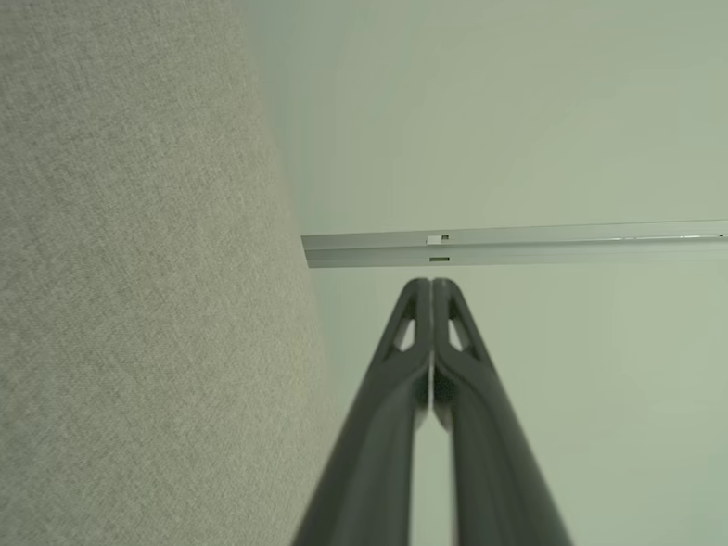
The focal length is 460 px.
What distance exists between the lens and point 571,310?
74.5 cm

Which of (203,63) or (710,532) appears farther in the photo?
(710,532)

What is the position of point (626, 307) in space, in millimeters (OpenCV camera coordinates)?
(446, 58, 719)

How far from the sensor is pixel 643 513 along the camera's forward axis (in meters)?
0.973

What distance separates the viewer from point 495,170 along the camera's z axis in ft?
2.122

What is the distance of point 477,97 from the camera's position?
60.2 cm

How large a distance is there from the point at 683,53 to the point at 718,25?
0.045 metres

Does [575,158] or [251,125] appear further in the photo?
[575,158]

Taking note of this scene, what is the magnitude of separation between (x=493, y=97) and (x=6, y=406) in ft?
1.975

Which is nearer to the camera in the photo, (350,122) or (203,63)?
(203,63)

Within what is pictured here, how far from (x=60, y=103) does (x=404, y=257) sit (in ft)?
2.036

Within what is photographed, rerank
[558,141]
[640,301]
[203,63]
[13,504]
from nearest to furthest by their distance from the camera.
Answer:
[13,504], [203,63], [558,141], [640,301]

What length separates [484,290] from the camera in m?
0.765

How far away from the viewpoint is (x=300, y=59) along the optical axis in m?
0.631

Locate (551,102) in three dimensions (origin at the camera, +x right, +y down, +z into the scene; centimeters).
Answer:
(25.2, -23.0, 57.8)

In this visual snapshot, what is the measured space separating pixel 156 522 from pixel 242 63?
0.283 m

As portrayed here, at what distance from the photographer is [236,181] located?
304mm

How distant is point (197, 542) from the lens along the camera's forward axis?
0.251 m

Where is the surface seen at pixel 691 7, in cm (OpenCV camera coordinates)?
(38.2, -31.2, 47.3)

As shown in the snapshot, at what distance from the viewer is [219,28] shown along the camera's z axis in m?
0.289

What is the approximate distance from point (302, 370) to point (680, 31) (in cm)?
58.0

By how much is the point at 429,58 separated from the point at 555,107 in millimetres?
182

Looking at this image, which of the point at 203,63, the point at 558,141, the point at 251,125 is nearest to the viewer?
the point at 203,63
